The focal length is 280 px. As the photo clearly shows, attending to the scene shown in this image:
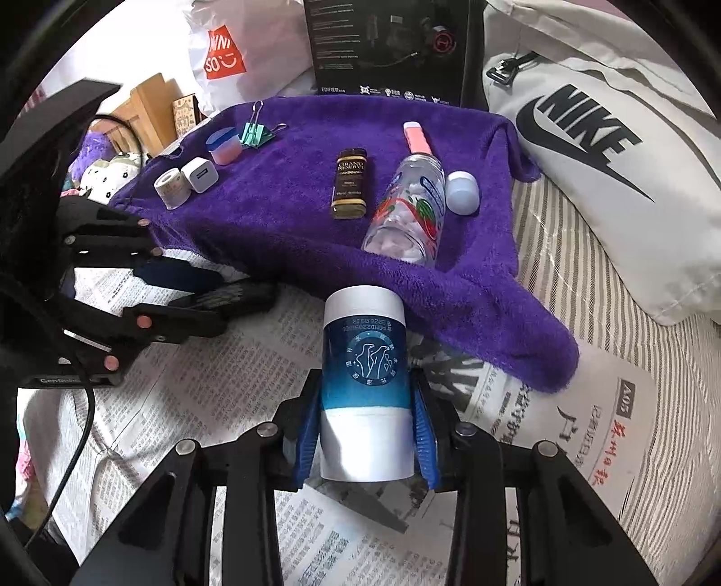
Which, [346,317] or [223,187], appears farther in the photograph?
[223,187]

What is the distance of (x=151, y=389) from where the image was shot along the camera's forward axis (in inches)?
5.05

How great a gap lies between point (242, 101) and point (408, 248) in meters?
0.389

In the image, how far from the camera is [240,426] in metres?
0.118

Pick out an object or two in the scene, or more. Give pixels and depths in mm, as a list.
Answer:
- white charger [200,173]: 201 mm
- pink jar [223,147]: 217 mm
- brown tin [350,185]: 177 mm
- tape roll [170,187]: 190 mm
- green binder clip [256,133]: 237 mm
- towel [293,216]: 180 mm

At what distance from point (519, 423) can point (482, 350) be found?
0.134ft

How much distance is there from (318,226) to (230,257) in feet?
0.196

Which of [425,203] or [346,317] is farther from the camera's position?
[425,203]

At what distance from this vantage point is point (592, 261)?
15.4cm

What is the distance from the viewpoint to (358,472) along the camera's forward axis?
0.276 feet

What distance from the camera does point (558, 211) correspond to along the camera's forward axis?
0.591 ft

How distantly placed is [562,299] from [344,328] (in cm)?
13.6

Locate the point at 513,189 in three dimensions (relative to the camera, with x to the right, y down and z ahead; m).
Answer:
(0.123, -0.098, 0.193)

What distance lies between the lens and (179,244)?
17.3cm

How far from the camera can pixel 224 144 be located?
215mm

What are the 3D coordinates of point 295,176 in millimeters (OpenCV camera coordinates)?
(-59, -107, 205)

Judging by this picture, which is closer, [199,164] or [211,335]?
[211,335]

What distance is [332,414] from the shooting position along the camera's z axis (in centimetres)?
9.3
